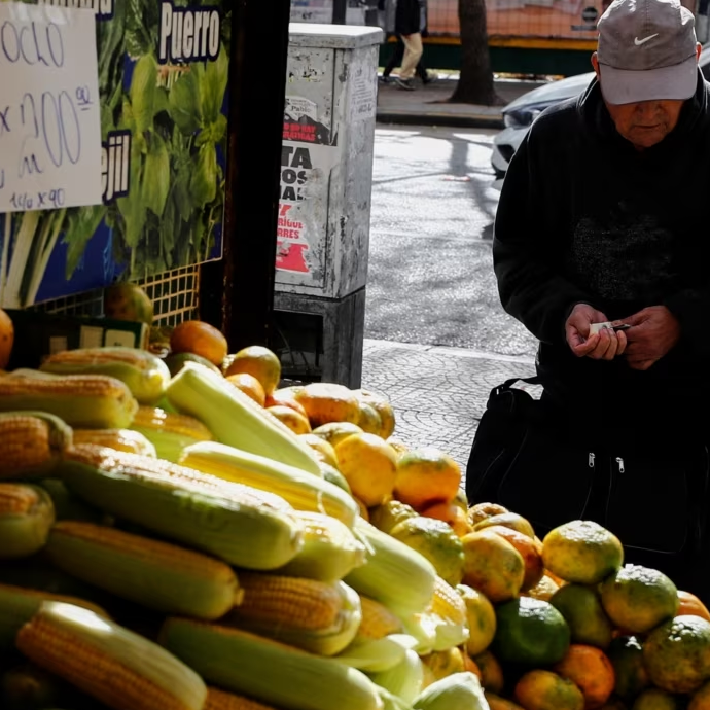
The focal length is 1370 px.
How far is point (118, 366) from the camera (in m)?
2.348
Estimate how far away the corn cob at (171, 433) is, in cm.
228.3
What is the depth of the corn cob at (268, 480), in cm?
213.3
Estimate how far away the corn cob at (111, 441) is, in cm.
207.8
